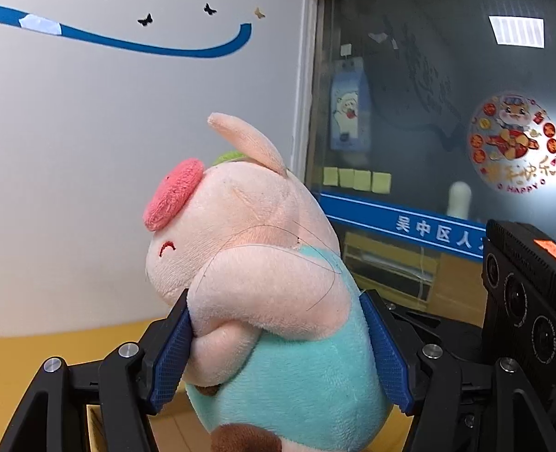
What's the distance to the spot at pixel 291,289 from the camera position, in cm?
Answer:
Around 10.0 cm.
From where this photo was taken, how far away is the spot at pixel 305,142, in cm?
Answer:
Around 115.1 cm.
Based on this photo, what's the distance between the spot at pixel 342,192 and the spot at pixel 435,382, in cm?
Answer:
Around 111.8 cm.
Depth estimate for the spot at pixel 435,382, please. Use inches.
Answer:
Around 2.4 in.
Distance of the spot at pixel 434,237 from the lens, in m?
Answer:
Around 0.850 m.
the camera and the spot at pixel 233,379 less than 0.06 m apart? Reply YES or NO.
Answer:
NO.
